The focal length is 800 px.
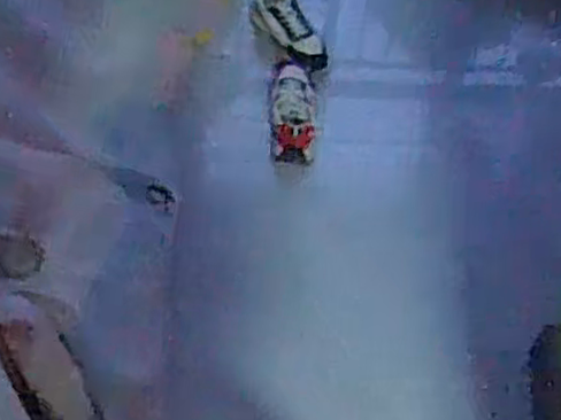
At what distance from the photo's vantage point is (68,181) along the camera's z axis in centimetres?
124.6

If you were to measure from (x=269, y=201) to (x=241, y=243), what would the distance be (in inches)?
5.61

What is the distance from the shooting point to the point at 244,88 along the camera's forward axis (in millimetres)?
1939

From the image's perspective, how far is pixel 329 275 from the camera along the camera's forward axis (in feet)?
6.05

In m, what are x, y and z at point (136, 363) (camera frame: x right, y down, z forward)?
(-0.241, 0.256, 1.332)

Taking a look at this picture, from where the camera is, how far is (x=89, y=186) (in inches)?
50.08

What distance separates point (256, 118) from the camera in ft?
6.41

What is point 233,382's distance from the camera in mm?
1481

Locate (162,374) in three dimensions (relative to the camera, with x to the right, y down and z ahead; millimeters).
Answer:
(-202, 283, 1367)

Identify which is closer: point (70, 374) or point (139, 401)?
point (70, 374)

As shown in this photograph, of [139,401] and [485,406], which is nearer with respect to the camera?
[139,401]

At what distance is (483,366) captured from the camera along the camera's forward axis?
159.3 cm

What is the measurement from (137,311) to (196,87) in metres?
0.70

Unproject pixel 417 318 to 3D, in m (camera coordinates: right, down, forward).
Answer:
(0.295, 0.234, 1.725)

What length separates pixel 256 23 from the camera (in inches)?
76.52

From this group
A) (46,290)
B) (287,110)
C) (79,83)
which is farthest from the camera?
(287,110)

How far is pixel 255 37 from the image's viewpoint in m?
1.95

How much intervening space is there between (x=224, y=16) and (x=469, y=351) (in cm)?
95.4

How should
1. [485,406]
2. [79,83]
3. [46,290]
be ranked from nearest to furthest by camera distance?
[46,290], [79,83], [485,406]

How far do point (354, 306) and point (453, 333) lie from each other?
245 mm

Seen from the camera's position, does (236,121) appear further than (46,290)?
Yes

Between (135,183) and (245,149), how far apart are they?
619mm

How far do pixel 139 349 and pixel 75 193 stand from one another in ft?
0.94
